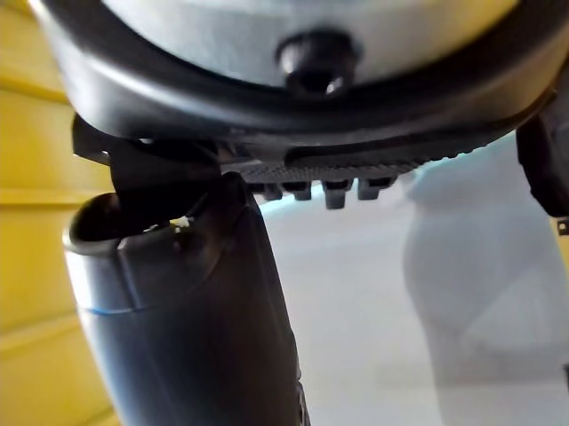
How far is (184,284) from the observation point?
0.062 metres

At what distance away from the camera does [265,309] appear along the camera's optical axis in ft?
0.257

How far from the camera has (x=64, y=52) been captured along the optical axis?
0.178 ft

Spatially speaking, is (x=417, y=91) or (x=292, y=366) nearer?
(x=417, y=91)

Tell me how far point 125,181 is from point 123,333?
4.1 cm

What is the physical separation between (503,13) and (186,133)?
0.227 ft

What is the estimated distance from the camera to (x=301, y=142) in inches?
2.42

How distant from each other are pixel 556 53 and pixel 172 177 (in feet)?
0.316

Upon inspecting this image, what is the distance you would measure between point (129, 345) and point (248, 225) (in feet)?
0.144

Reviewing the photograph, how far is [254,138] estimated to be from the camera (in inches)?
2.41

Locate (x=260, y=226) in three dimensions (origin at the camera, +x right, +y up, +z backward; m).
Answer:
(-0.009, -0.003, -0.080)

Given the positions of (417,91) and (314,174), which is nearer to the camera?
(417,91)

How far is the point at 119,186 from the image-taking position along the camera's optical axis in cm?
7.7

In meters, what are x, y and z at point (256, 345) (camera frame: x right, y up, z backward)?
(-0.009, -0.036, -0.074)

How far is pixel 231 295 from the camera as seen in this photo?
68mm

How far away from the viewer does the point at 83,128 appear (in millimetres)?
74

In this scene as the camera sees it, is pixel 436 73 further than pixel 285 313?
No

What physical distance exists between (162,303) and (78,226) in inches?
1.43

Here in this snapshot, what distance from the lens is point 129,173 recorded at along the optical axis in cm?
7.5

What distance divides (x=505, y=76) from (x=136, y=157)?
0.296 feet

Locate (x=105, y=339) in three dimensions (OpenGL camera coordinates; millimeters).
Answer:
(-49, -32, -71)
